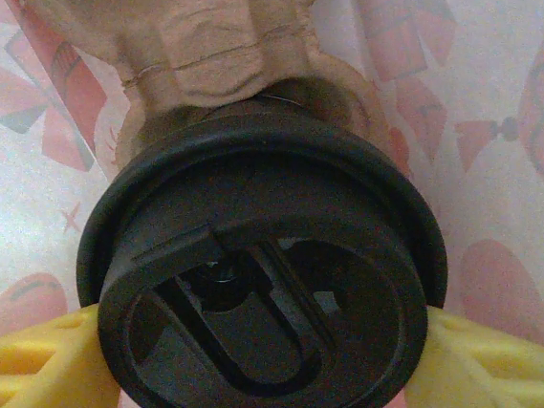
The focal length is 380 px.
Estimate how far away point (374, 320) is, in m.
0.079
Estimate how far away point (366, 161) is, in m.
0.075
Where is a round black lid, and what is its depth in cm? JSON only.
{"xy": [261, 258], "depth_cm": 7.2}
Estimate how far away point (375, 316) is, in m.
0.079
